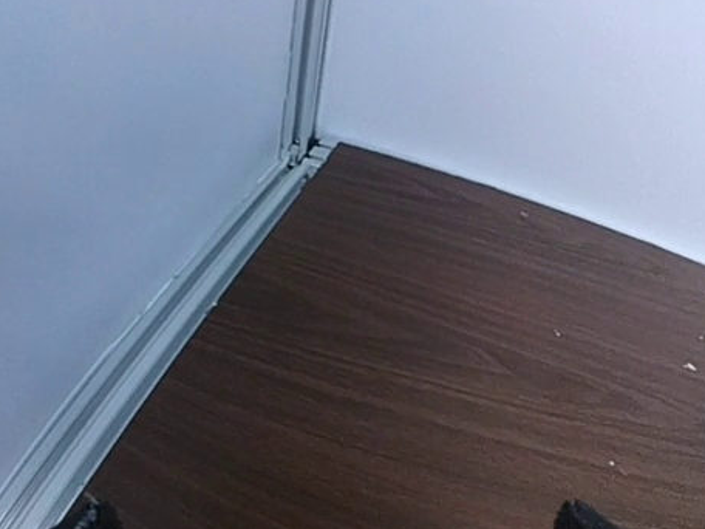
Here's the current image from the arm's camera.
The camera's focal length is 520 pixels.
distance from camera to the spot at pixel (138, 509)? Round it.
That's 9 inches.
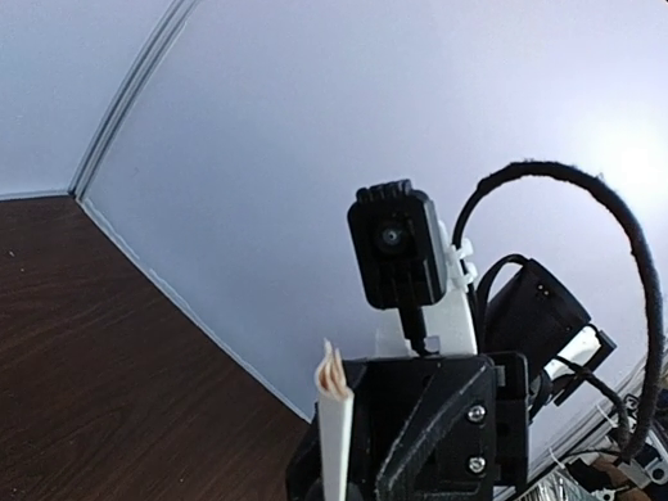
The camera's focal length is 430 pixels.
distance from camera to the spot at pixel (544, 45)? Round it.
That's 22 inches.
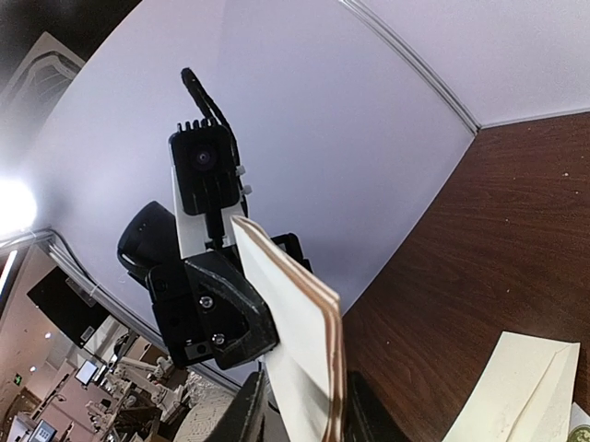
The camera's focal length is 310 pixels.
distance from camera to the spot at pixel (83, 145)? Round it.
That's 25 inches.
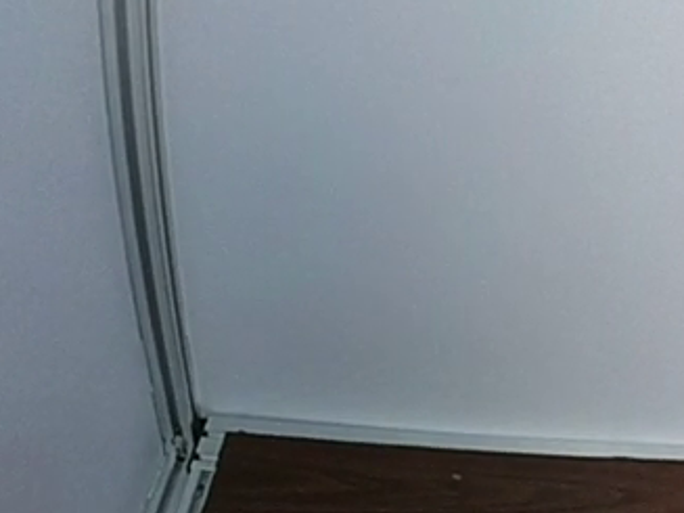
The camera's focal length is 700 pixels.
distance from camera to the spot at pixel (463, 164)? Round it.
That's 20 inches.
